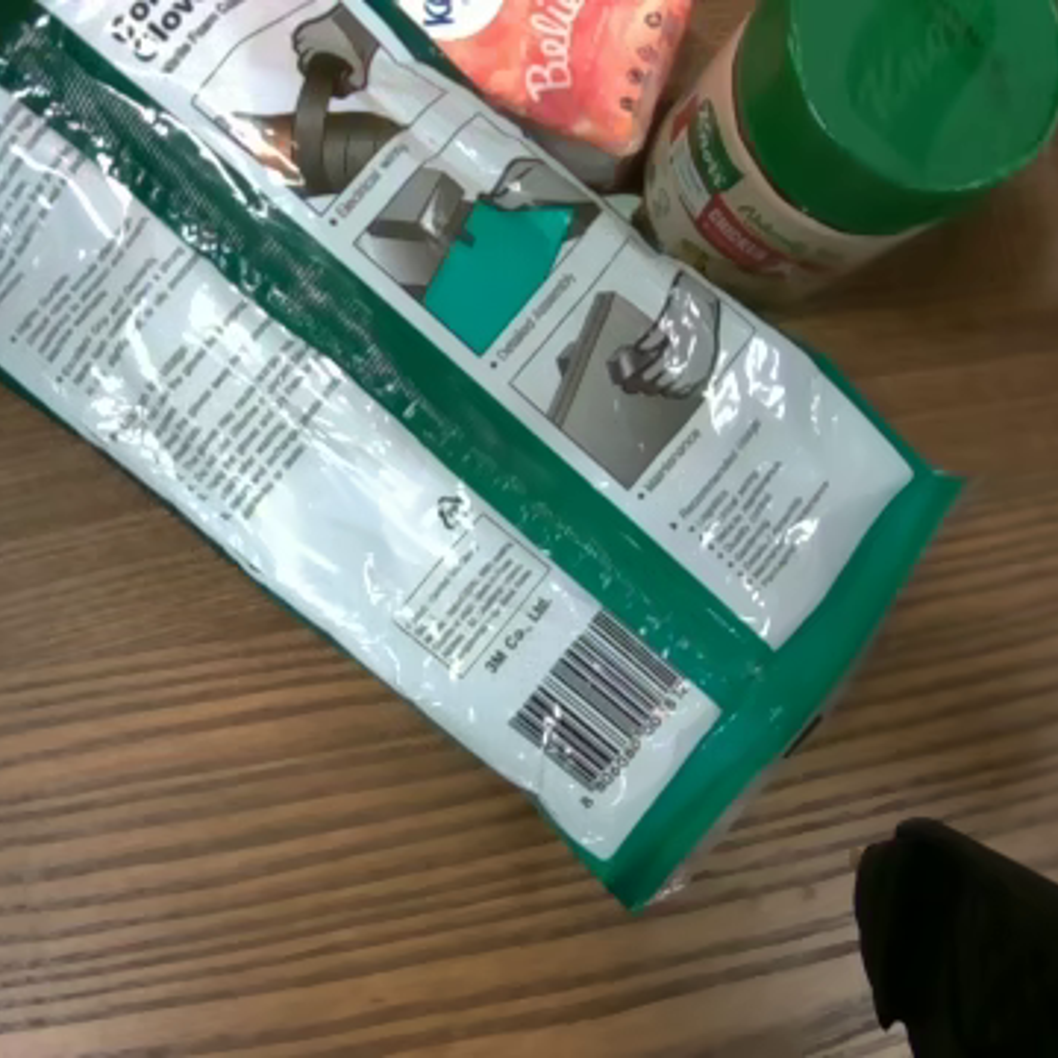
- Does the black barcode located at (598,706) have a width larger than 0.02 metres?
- Yep.
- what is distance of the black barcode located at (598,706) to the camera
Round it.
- 0.23 metres.
